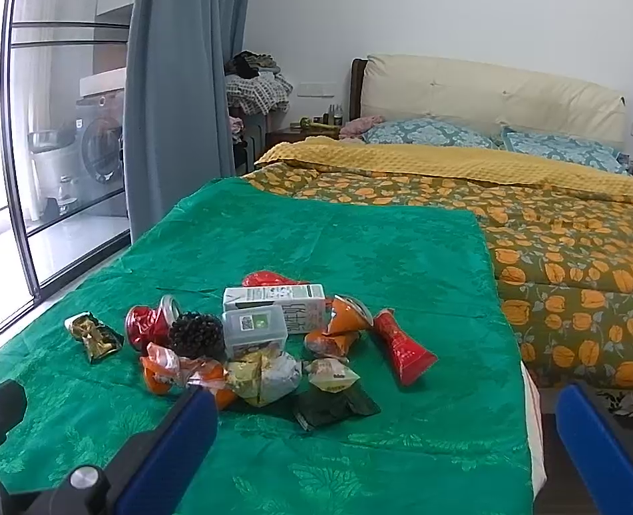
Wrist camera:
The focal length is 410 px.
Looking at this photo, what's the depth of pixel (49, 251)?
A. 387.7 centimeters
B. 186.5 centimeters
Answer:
B
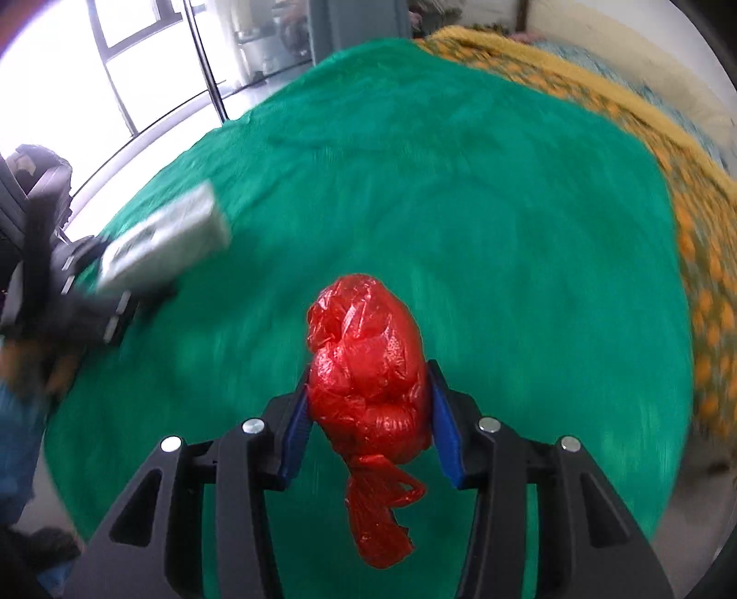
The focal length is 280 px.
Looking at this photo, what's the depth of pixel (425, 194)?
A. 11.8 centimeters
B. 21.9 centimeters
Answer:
B
